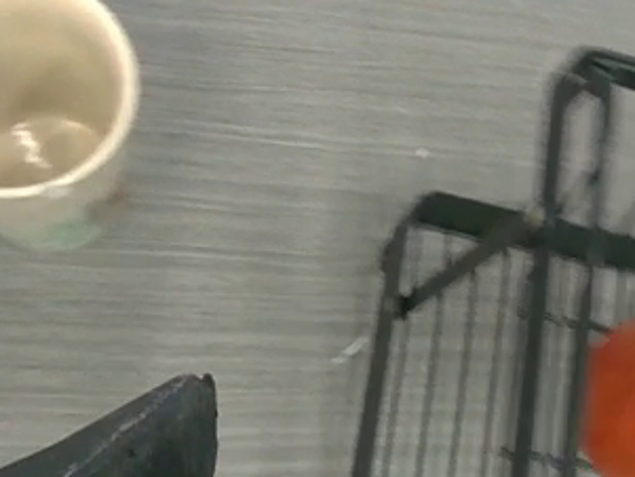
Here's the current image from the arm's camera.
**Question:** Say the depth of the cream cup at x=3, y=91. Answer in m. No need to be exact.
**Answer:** 0.45 m.

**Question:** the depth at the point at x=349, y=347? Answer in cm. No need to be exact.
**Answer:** 50 cm.

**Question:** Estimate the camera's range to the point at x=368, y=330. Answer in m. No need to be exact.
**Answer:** 0.50 m.

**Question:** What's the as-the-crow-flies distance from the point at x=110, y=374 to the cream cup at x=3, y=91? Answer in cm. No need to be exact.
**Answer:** 14 cm.

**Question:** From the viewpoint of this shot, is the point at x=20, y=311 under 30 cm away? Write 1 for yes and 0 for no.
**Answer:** 0

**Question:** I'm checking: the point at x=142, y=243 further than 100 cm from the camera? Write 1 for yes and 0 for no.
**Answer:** 0

